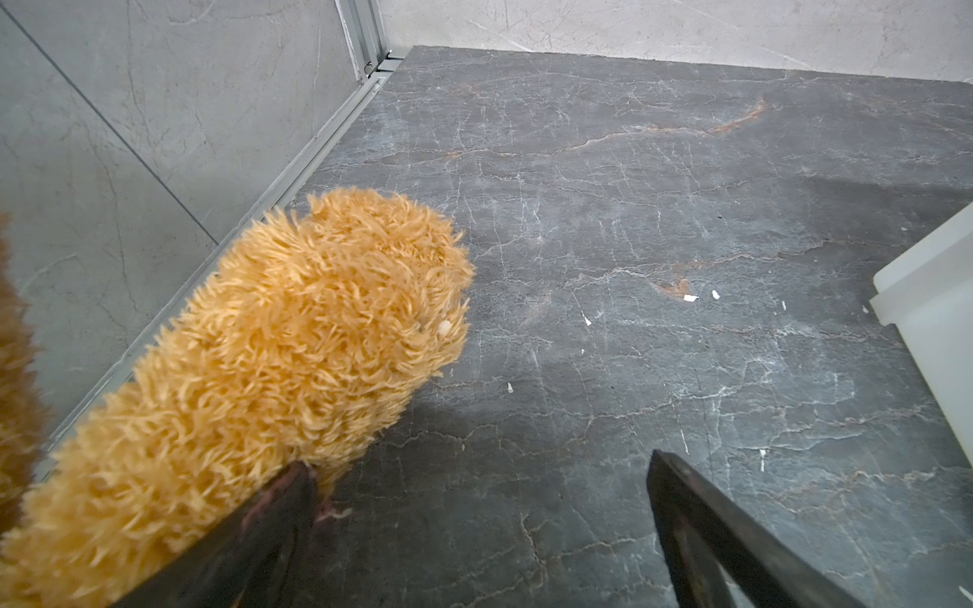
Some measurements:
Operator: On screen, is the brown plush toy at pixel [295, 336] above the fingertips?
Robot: Yes.
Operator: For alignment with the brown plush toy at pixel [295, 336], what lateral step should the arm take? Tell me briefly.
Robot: Maybe 4.9 cm to the left.
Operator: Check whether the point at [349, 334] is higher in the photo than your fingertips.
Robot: Yes.
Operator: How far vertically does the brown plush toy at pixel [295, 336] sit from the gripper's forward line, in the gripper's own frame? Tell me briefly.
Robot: Offset is 3.9 cm up.
